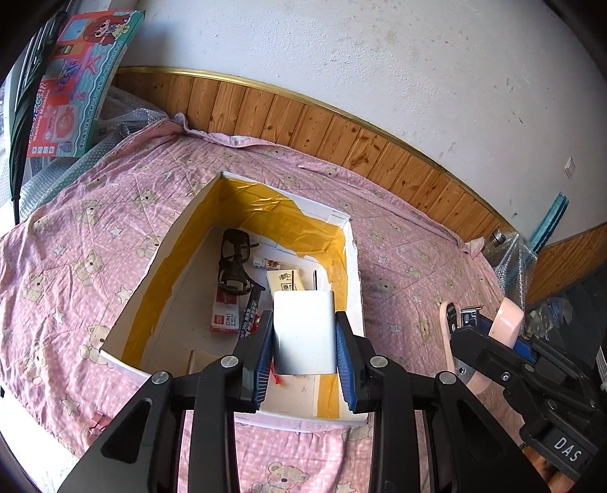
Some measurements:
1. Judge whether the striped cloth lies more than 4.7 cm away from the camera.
I can't answer that: there isn't a striped cloth in the photo.
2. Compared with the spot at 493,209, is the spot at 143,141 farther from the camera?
No
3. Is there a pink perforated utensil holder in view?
No
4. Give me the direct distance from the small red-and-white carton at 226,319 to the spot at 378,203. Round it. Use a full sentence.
A string stretched from the small red-and-white carton at 226,319 to the spot at 378,203 would measure 63 cm.
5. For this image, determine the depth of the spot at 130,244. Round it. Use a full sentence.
The spot at 130,244 has a depth from the camera of 31 cm.
